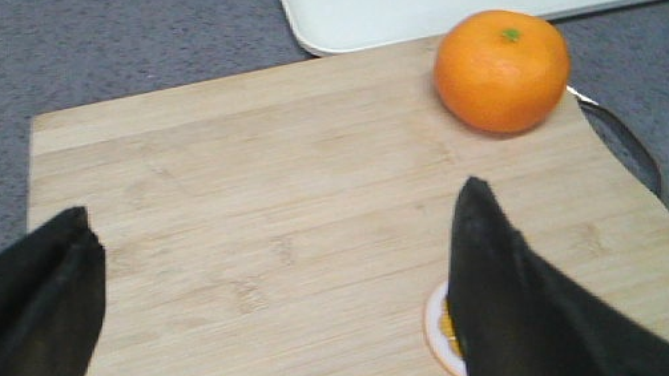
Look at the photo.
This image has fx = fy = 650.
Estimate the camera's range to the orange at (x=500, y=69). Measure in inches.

14.5

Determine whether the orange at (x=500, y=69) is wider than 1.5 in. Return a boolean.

true

